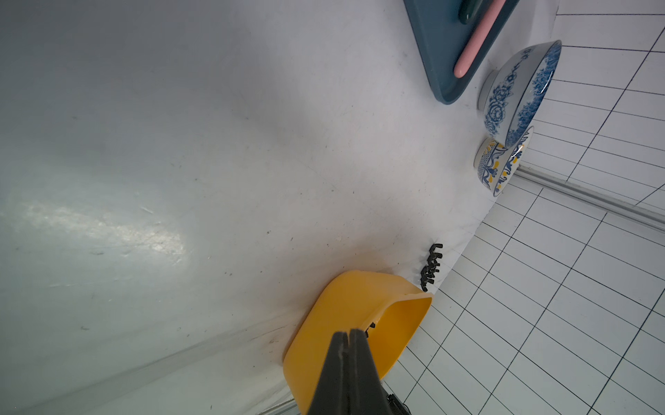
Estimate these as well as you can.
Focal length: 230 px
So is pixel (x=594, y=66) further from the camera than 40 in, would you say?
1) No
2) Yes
1
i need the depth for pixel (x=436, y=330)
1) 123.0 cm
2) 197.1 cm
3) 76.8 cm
3
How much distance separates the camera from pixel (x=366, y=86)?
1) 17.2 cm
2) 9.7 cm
1
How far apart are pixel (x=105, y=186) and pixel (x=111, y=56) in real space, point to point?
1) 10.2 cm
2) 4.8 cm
2
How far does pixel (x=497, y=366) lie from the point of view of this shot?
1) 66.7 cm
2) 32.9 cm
1
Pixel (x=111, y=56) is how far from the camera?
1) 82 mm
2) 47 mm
1
